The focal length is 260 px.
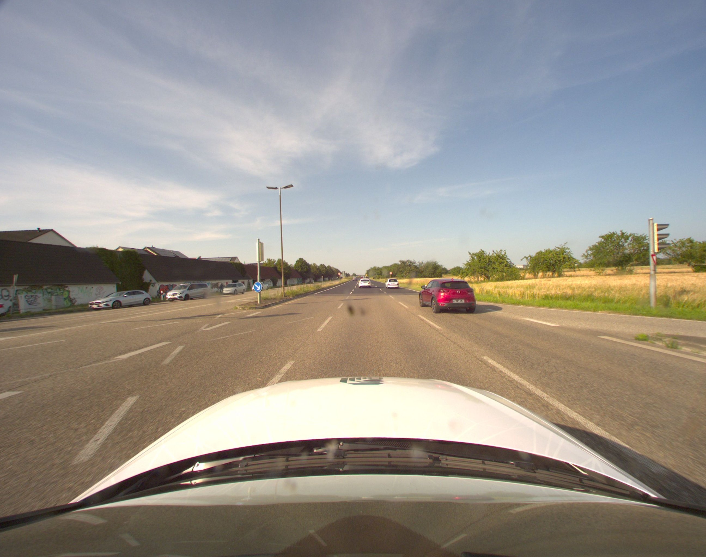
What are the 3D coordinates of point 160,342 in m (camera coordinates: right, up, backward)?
(-5.01, -1.64, -6.69)

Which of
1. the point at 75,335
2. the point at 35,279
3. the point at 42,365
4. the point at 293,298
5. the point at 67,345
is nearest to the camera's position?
the point at 42,365

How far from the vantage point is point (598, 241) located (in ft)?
141

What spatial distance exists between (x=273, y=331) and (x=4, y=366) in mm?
5084

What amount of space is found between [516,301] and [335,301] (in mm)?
10637

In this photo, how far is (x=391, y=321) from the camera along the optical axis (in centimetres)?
918

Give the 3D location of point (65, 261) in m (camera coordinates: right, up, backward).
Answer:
(-30.10, 1.54, -27.16)

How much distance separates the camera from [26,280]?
74.9 ft

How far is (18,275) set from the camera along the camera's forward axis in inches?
892

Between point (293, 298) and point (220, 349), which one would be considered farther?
point (293, 298)

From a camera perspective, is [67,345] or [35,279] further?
[35,279]

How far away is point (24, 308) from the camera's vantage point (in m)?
19.8

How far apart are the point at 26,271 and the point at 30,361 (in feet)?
95.8

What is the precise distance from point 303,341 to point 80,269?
3561 centimetres

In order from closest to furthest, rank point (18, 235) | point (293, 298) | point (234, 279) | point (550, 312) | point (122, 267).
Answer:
1. point (550, 312)
2. point (293, 298)
3. point (122, 267)
4. point (18, 235)
5. point (234, 279)

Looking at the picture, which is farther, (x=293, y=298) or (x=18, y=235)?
(x=18, y=235)

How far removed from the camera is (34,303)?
801 inches

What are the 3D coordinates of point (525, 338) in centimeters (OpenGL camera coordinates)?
(412, -149, -649)

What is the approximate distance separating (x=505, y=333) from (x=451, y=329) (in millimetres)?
1354

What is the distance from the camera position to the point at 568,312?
11.1 metres

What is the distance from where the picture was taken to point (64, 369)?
4.76 meters

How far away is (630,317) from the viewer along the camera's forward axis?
31.1ft

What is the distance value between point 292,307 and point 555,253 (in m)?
43.7
